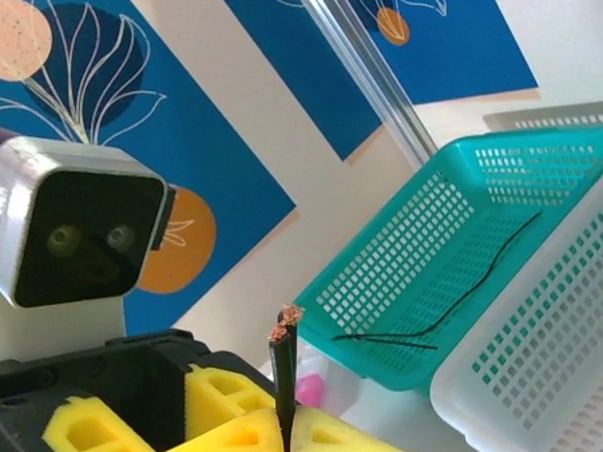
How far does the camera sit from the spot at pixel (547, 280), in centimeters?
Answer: 45
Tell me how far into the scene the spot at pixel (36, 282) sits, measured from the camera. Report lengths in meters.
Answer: 0.14
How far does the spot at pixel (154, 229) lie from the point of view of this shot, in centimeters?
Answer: 16
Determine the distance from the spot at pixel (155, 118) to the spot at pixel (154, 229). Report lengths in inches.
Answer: 25
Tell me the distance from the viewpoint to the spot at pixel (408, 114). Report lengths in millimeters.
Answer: 884
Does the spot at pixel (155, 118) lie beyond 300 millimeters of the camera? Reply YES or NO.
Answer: YES
